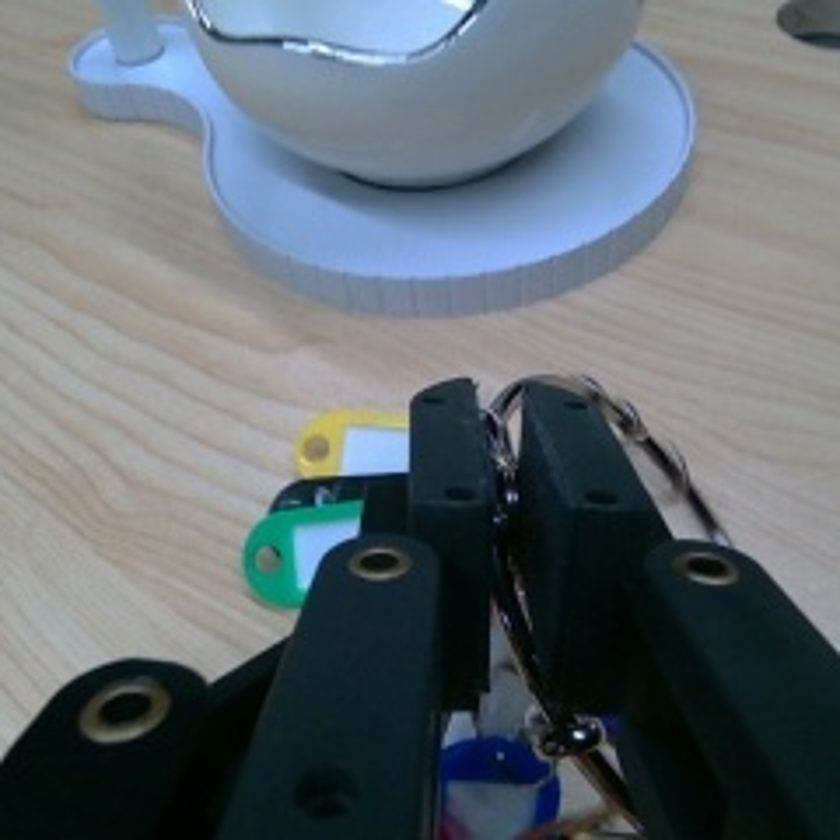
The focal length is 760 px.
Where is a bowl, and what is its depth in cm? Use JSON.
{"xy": [407, 92], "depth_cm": 18.5}
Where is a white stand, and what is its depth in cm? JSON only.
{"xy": [481, 246], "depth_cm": 22.1}
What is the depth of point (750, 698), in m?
0.055
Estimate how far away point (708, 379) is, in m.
0.201
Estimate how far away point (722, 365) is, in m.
0.204
